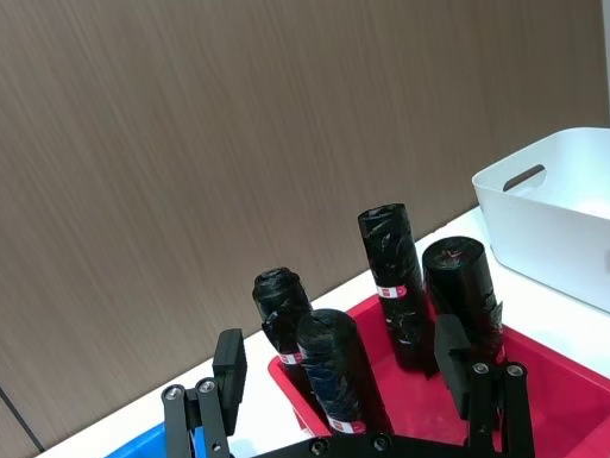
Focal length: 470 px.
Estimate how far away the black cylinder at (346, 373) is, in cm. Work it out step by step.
Actual size ≈ 4.0 cm
Edge pixels: (312, 386), (369, 365)
Apparent size = √((369 - 312)² + (386 - 365)²) = 61 px
Distance = focal length · actual size / apparent size = 470 · 4.0 / 61 = 30.8 cm
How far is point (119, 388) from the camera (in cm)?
54.1
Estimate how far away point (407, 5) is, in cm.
62.2
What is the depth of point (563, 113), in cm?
80.0
